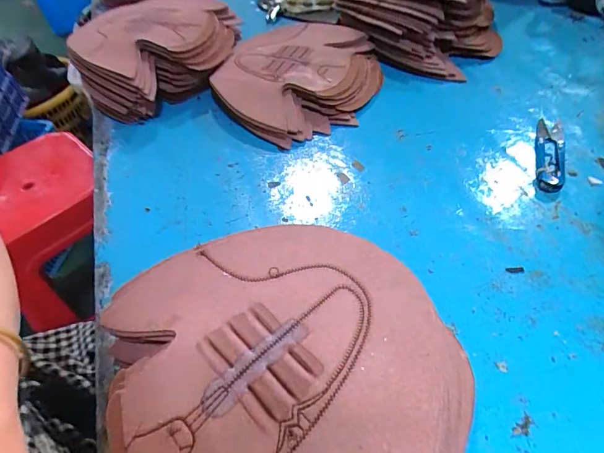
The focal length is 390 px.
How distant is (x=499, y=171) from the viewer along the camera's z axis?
35.4 cm

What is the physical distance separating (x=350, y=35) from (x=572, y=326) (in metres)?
0.41

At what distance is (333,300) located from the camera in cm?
21.8

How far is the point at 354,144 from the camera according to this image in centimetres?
39.8

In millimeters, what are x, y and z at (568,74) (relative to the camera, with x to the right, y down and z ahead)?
(308, -176, 452)

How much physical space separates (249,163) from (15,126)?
1224 mm

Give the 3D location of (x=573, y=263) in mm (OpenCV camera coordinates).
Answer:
(200, 27, 287)

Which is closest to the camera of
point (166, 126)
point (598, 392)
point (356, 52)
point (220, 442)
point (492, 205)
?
point (220, 442)

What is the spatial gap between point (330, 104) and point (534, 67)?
25.8 cm

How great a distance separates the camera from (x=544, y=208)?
1.057 feet

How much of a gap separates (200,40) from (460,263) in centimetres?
37.2

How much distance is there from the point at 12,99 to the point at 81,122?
0.33 meters

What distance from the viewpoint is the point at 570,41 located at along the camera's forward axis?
1.649 ft

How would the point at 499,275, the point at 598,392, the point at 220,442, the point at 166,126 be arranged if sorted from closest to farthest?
the point at 220,442
the point at 598,392
the point at 499,275
the point at 166,126

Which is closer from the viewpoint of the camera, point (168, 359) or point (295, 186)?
point (168, 359)

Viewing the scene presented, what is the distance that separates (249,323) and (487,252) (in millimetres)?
195

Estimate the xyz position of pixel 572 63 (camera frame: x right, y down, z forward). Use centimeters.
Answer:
(32.4, -19.5, 46.8)

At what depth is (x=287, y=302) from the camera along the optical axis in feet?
0.71

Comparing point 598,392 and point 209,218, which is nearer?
point 598,392

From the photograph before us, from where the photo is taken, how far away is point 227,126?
17.02 inches

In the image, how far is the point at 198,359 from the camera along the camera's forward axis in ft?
0.65

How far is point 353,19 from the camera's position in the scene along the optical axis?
0.53m

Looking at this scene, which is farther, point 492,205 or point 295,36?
point 295,36
